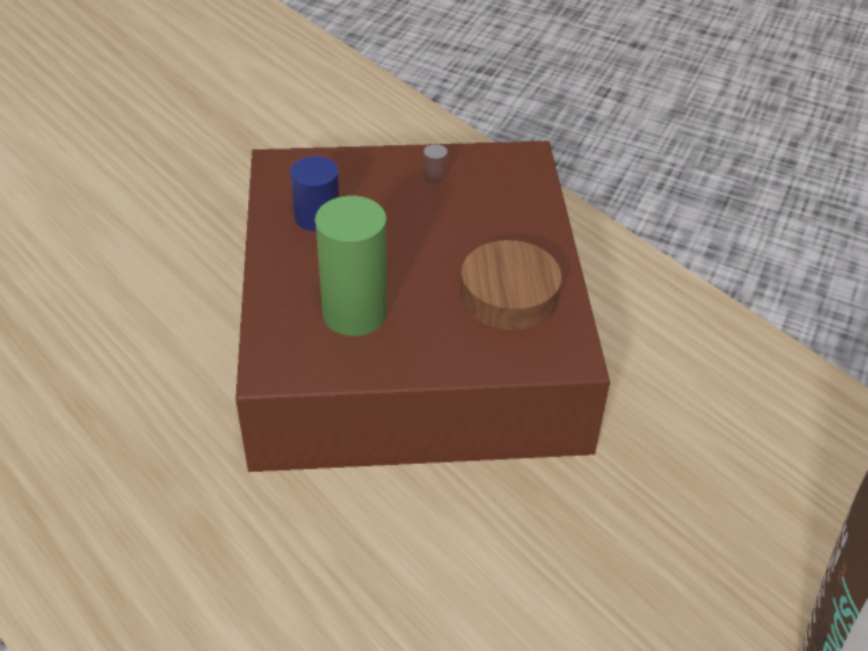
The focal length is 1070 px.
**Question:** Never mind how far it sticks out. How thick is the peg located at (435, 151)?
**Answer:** about 7 millimetres

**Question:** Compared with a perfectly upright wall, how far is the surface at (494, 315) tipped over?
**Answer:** about 0°

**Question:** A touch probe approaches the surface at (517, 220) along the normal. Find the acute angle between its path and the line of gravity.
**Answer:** about 0°

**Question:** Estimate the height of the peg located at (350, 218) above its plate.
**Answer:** about 31 millimetres

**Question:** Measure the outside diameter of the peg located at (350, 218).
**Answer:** about 16 millimetres

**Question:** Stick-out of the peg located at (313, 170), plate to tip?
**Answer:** about 16 millimetres

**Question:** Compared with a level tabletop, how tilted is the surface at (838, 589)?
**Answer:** about 86°

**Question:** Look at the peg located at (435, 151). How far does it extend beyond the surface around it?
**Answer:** about 9 millimetres

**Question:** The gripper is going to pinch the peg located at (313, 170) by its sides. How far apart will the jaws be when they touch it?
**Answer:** about 13 millimetres

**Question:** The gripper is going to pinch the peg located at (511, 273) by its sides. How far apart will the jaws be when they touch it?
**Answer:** about 25 millimetres

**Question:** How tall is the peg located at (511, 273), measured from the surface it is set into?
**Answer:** about 8 millimetres

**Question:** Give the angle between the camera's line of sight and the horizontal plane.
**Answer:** about 46°

